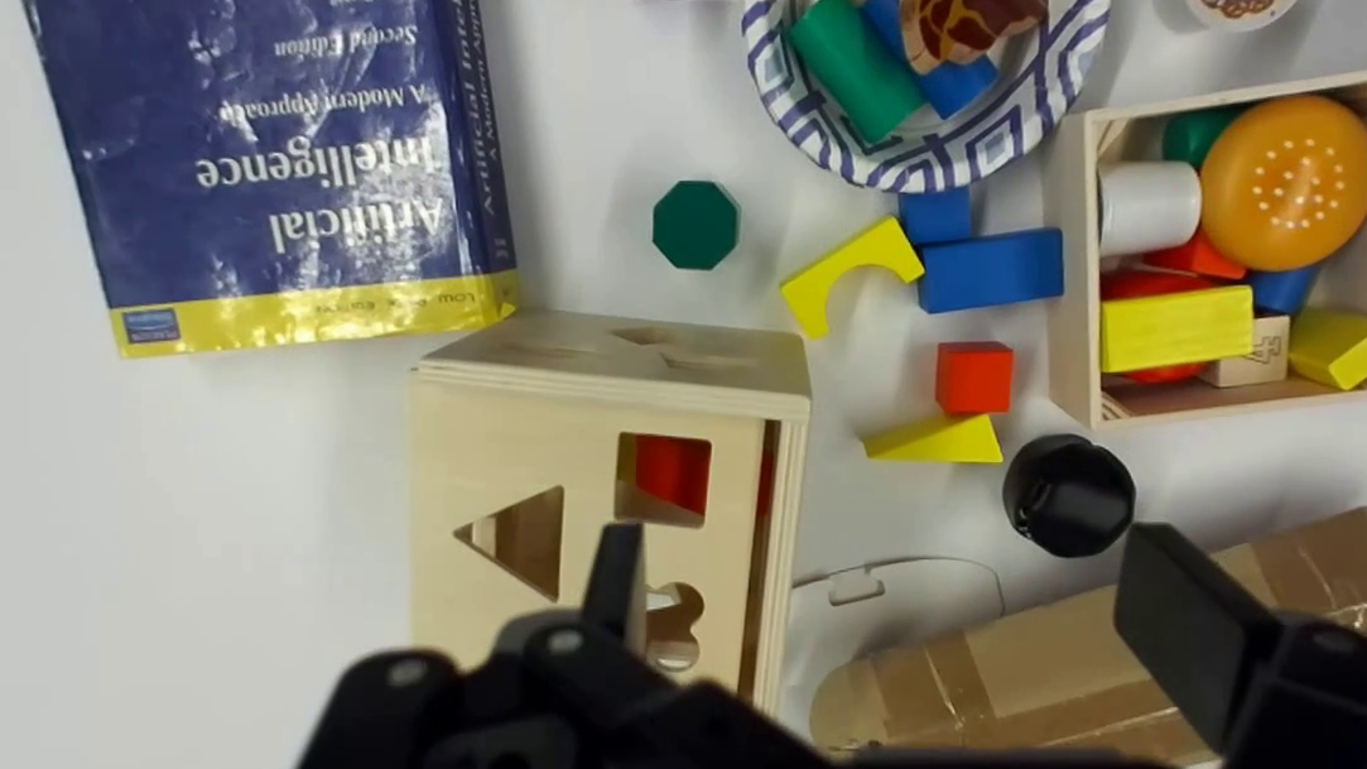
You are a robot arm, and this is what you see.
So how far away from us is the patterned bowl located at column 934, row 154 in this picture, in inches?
about 15.9 inches
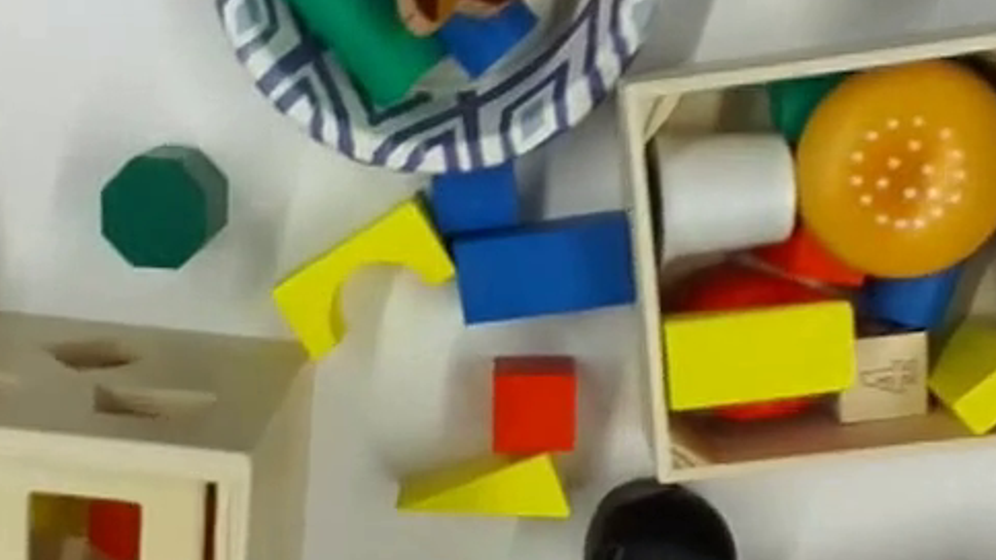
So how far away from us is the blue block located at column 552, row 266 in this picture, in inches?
about 20.2 inches
